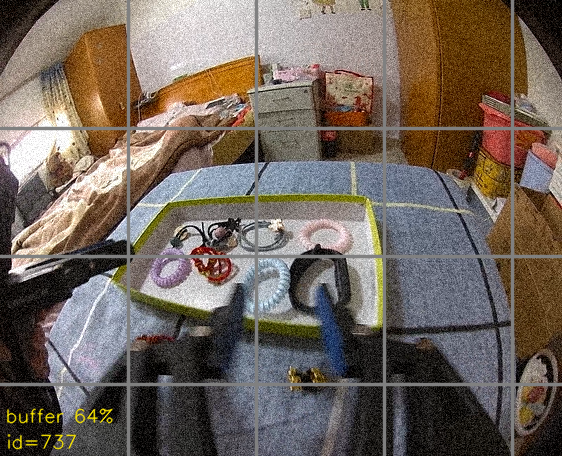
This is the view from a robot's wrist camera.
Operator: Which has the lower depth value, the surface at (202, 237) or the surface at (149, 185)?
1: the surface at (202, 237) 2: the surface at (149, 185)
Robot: 1
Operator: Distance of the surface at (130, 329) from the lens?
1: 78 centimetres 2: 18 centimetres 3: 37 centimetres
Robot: 2
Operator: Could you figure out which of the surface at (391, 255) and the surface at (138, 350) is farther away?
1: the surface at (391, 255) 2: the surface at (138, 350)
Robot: 1
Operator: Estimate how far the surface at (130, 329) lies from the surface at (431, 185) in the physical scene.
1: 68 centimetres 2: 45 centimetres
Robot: 2
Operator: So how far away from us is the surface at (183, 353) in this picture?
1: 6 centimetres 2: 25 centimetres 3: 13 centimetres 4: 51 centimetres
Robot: 1
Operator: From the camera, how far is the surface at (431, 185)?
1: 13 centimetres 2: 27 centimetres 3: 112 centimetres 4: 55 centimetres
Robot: 2
